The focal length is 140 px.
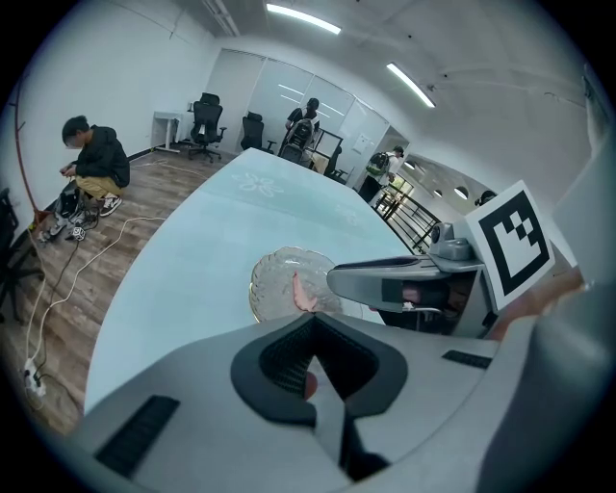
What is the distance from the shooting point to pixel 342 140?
2368mm

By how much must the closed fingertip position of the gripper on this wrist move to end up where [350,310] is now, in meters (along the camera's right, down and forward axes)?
(0.057, 0.051, 0.106)

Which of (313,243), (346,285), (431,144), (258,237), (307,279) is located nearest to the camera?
(346,285)

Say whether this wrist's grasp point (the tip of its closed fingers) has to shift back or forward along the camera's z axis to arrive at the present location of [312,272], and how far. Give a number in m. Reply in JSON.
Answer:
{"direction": "forward", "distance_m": 0.128}

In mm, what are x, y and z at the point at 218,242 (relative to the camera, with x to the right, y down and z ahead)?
(-148, -5, 213)

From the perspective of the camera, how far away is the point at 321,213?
456 millimetres

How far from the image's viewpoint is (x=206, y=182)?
0.316 m

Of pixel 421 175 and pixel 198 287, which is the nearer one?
pixel 198 287

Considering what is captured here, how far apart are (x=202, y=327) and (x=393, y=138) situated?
560.1 centimetres

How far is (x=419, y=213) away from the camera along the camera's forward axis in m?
3.433

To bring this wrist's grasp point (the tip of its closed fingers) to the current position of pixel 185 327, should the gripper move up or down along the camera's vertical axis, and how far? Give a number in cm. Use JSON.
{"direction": "down", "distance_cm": 3.4}

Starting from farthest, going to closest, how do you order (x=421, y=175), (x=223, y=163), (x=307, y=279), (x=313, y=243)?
1. (x=421, y=175)
2. (x=223, y=163)
3. (x=313, y=243)
4. (x=307, y=279)

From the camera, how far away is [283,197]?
0.423 meters

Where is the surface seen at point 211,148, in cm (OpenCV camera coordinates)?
(-210.3, -205.6, 241.0)

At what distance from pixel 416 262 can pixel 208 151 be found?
345.2cm

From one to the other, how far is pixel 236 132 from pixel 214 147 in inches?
23.50

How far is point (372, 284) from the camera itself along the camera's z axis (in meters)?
0.117

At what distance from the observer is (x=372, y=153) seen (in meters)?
3.504

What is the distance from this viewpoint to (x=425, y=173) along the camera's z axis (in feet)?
11.629

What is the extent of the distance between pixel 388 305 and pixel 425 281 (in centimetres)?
3.6

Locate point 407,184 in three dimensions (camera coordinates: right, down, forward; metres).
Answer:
(3.191, -1.999, 4.057)

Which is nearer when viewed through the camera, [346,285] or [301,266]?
[346,285]

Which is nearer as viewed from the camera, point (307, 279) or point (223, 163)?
point (307, 279)

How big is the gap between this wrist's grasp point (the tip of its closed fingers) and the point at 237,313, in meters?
0.108

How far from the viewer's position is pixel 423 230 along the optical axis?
120.49 inches

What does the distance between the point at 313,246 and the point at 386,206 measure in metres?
4.227

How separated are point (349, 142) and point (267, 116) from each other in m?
2.099
